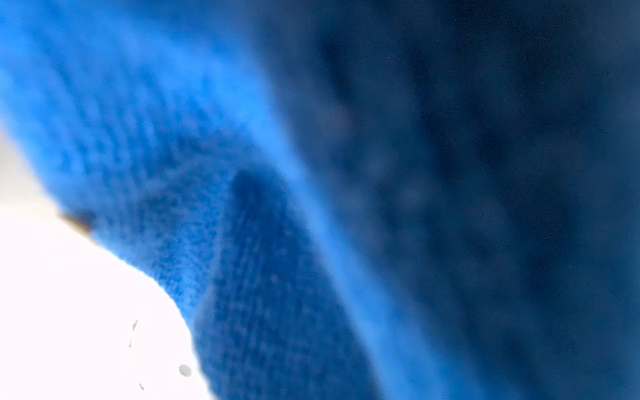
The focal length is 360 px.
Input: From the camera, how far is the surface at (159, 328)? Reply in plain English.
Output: Looking through the camera, the surface at (159, 328) is about 4.3 inches away.
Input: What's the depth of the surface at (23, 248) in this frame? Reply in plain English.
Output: From the viewpoint of this photo, the surface at (23, 248) is 4.3 inches away.
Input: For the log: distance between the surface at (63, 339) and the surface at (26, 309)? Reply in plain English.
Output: Going straight from the surface at (63, 339) to the surface at (26, 309) covers 0.6 inches.
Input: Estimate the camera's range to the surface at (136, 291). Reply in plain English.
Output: The distance from the camera to the surface at (136, 291) is 4.2 inches.
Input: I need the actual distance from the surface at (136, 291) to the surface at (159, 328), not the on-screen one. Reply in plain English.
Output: The 3D distance between the surface at (136, 291) and the surface at (159, 328) comes to 0.5 inches.
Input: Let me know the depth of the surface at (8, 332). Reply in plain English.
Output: In this image, the depth of the surface at (8, 332) is roughly 4.8 inches.
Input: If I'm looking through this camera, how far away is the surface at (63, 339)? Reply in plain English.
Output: The camera sees the surface at (63, 339) at a depth of 4.6 inches.
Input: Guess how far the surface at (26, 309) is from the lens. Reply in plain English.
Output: From the viewpoint of this photo, the surface at (26, 309) is 4.6 inches away.
